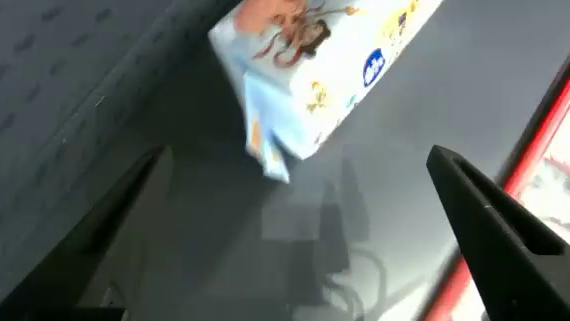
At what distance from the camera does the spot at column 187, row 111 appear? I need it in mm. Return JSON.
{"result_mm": 289}
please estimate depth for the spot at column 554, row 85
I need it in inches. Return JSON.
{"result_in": 9.8}
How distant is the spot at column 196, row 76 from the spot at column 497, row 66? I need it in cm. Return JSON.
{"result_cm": 24.5}
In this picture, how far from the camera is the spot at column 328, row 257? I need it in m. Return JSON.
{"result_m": 0.233}
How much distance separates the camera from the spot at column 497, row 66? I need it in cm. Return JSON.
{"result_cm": 25.6}
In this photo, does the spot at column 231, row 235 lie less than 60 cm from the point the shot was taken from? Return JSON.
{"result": true}
